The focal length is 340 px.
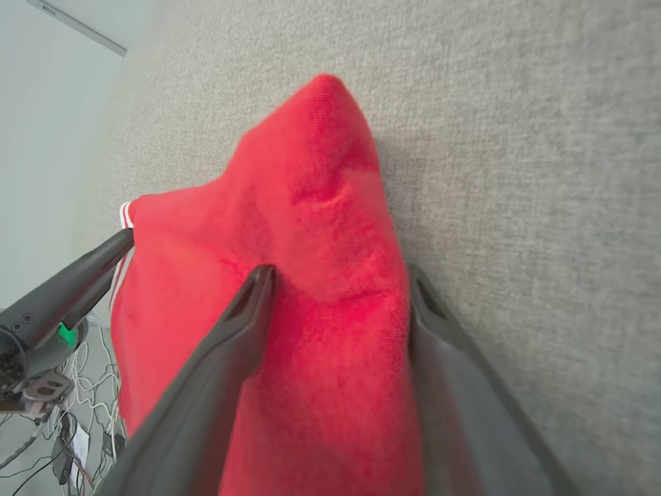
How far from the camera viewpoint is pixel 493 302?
8.1 centimetres

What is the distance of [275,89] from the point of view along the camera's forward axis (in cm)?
15.3

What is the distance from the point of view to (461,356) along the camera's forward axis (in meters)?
0.07

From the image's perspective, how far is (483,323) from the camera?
0.08 m

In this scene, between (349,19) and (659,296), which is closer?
(659,296)

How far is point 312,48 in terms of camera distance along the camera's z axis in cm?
13.9

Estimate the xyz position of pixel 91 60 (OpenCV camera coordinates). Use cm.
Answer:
(-80.4, -63.2, 108.8)

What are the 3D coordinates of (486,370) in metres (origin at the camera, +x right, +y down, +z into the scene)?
(0.032, 0.025, 0.070)

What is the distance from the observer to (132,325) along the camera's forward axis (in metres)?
0.17

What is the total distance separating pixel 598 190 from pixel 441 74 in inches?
2.04

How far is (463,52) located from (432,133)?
23mm

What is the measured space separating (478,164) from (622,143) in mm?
28

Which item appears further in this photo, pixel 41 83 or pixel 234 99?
pixel 41 83

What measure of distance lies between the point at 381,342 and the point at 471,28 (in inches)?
3.45

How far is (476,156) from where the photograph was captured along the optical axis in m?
0.09

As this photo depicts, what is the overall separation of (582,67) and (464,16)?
0.121 ft

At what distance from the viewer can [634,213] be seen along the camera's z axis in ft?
0.21

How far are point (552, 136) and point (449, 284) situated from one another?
42 mm

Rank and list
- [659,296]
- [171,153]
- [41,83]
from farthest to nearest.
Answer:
[41,83]
[171,153]
[659,296]

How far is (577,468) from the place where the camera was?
6.8 centimetres

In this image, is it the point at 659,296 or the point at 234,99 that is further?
the point at 234,99

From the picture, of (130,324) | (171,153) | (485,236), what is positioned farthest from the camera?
(171,153)

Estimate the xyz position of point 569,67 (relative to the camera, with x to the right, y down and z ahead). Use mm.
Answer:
(54, -41, 75)
